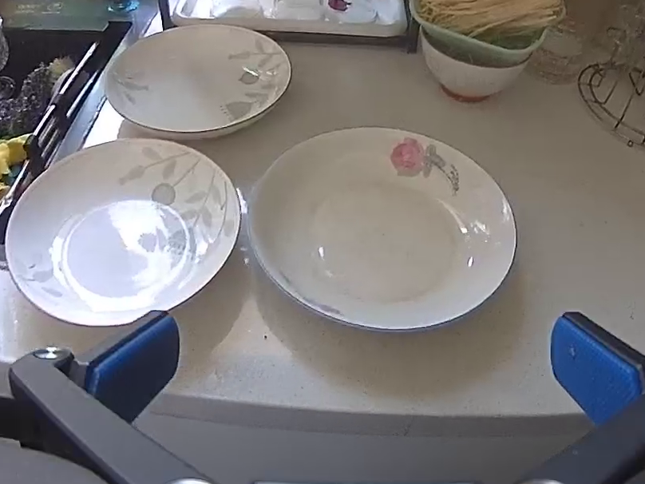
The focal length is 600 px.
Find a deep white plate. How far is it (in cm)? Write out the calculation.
Position in the image: (377, 227)
Edges: (249, 203), (513, 254)
Apparent size = √((513 − 249)² + (254 − 203)²) = 269 px
Real size ≈ 20.3 cm
Distance = focal length × real size / apparent size = 600 × 20.3 / 269 = 45.3 cm
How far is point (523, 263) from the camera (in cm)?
47.7
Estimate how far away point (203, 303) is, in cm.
41.8
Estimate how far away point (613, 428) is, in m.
0.074
